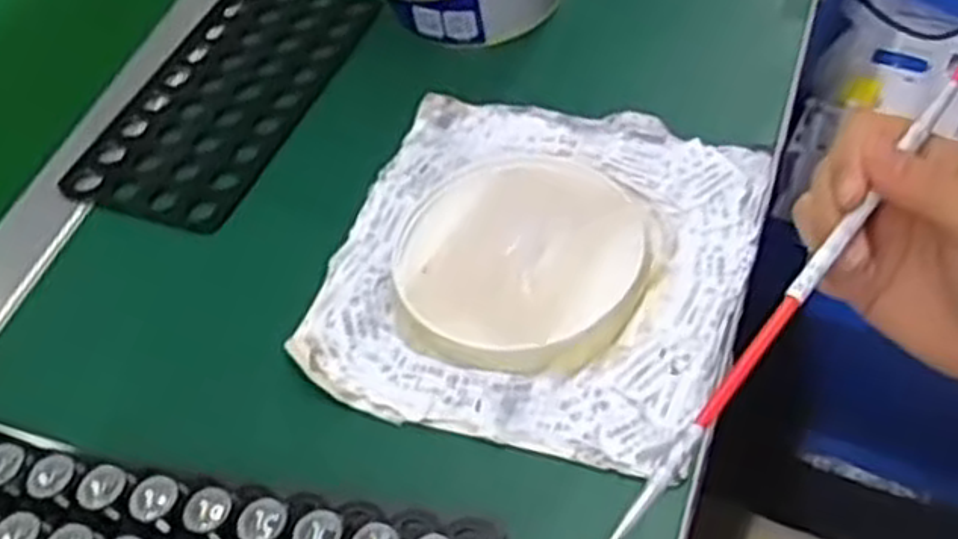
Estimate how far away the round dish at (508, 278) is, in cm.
51.0
